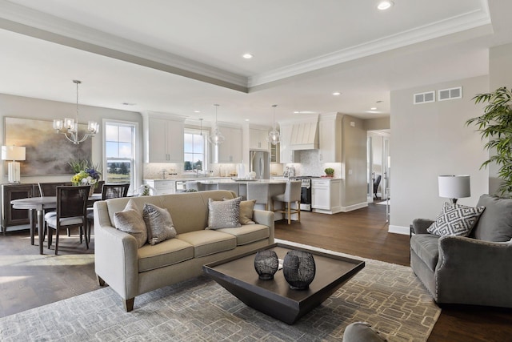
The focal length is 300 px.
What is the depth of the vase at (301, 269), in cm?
208.2
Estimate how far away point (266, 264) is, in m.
2.240
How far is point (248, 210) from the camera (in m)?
3.949
